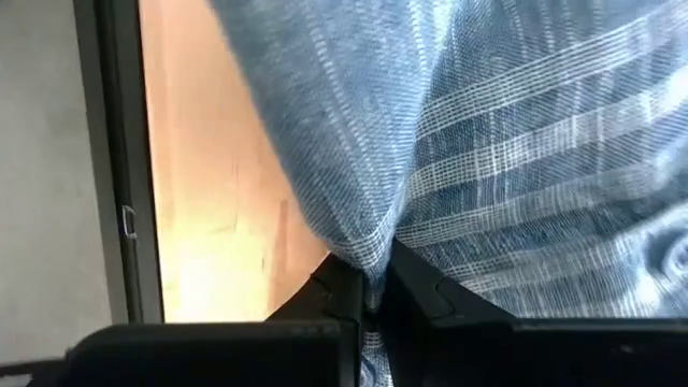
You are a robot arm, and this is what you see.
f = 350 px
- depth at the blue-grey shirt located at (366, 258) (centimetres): 8.6
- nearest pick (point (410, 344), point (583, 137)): point (410, 344)
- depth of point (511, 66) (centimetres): 11.7
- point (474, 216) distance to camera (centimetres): 12.3
